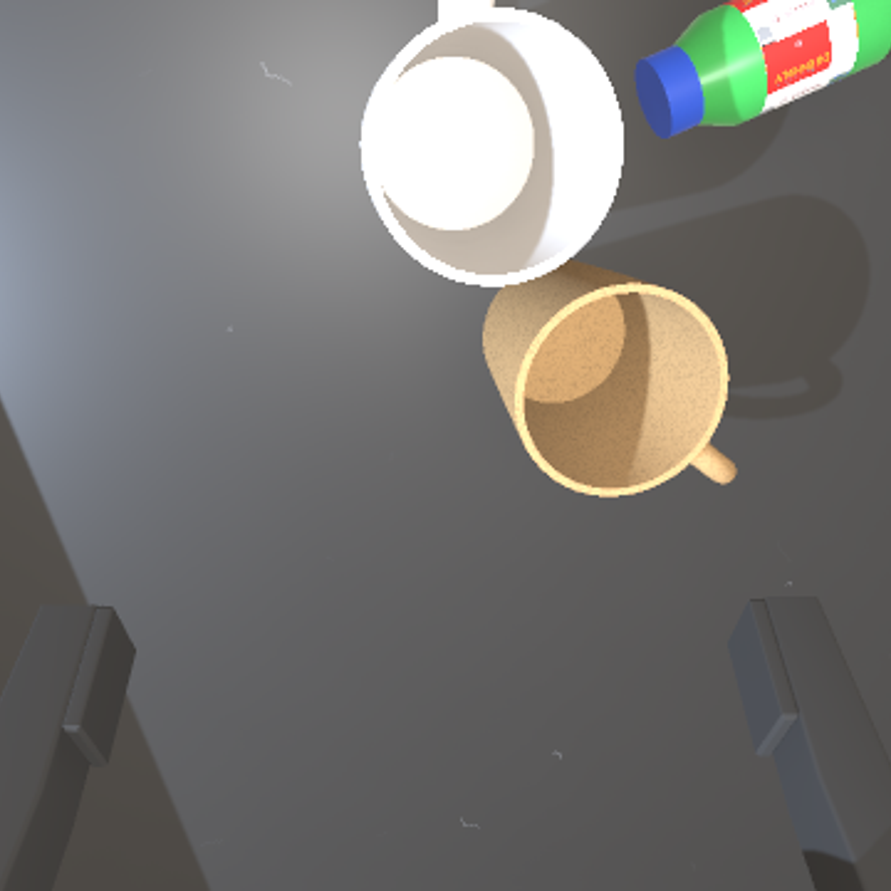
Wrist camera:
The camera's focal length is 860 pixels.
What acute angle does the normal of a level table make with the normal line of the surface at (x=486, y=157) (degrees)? 0
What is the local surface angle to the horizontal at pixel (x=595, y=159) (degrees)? 89
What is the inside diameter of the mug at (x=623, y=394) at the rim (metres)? 0.069
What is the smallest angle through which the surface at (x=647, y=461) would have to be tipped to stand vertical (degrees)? 3
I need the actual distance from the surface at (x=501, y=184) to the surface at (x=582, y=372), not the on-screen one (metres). 0.088
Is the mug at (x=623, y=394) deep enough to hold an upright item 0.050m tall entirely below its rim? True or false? true
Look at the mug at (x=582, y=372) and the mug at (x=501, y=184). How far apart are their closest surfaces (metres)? 0.013
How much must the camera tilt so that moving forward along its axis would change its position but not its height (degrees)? 68
